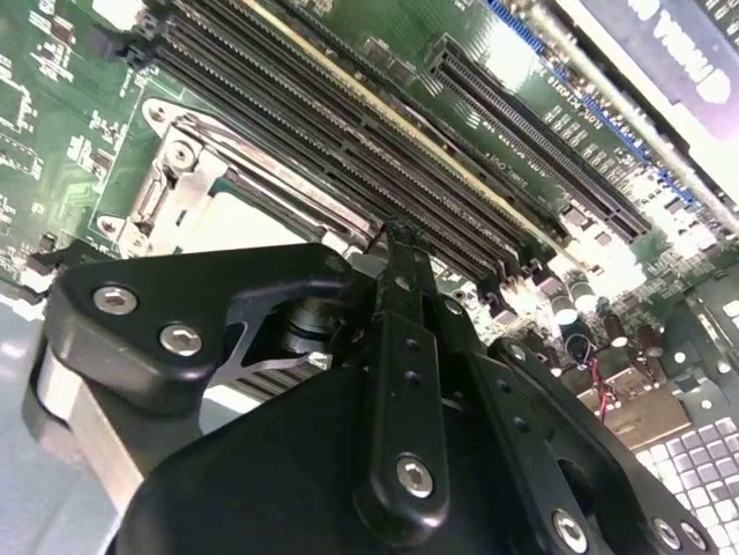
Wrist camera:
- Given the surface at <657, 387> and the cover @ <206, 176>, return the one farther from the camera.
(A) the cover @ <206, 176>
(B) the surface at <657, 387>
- (B) the surface at <657, 387>
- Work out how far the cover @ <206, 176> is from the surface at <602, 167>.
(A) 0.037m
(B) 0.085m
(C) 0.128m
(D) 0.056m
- (C) 0.128m
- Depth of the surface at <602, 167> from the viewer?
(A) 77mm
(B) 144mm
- (B) 144mm
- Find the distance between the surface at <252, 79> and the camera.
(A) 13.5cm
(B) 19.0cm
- (A) 13.5cm
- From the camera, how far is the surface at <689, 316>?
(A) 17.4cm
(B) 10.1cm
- (A) 17.4cm
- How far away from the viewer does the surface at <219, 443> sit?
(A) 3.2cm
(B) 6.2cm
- (B) 6.2cm
